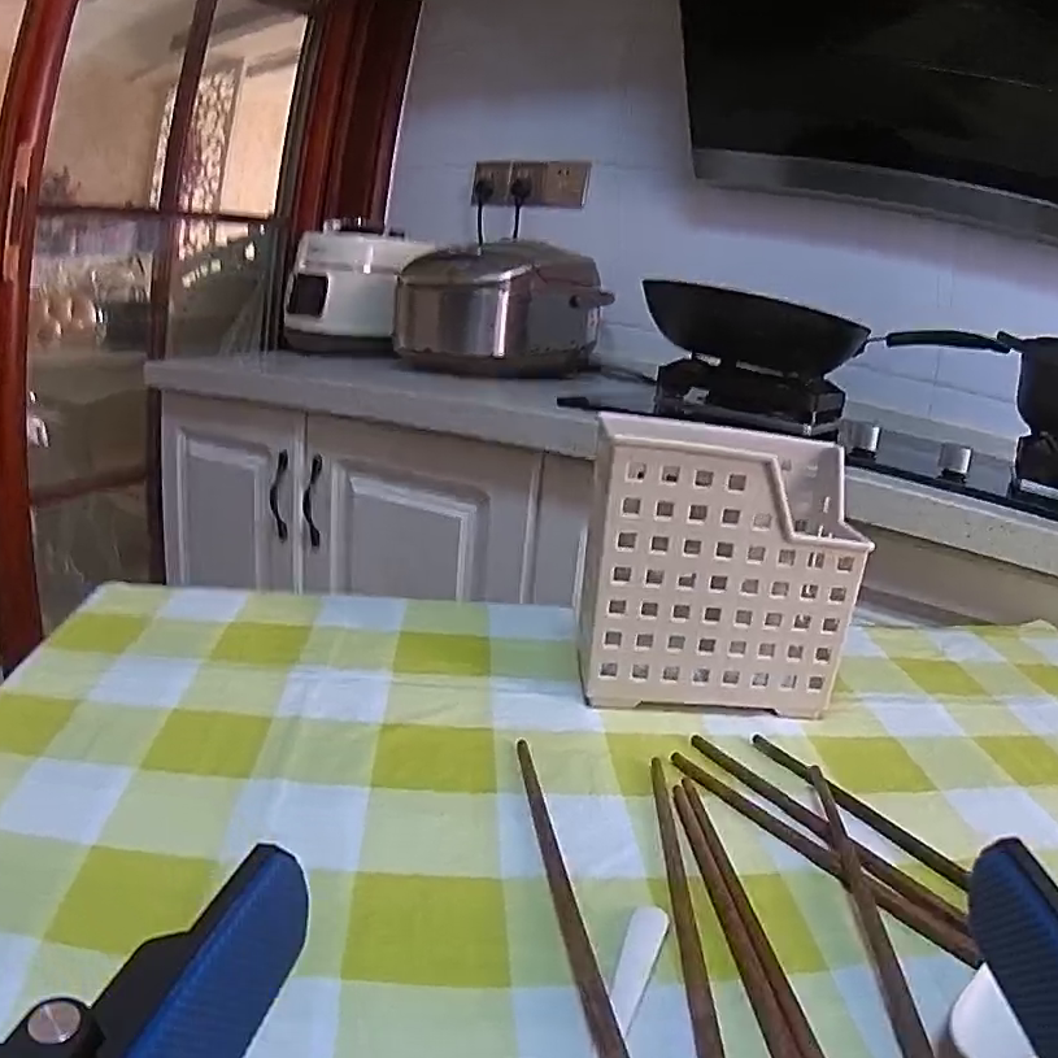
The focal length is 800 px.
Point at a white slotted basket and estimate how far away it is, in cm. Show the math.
Location: (725, 561)
Opposite edges: (587, 557), (858, 589)
Size in pixels = √((858 - 587)² + (589 - 557)²) = 273 px
Physical size ≈ 14.6 cm
Depth = focal length · physical size / size in pixels = 800 · 14.6 / 273 = 42.8 cm
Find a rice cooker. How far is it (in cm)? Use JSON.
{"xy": [335, 303], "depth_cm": 121.8}
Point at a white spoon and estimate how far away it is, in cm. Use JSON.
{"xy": [984, 1030], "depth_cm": 23.2}
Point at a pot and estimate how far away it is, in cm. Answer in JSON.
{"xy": [495, 309], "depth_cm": 107.6}
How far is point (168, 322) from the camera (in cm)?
125.8
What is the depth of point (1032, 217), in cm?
96.3
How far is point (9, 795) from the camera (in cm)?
26.5
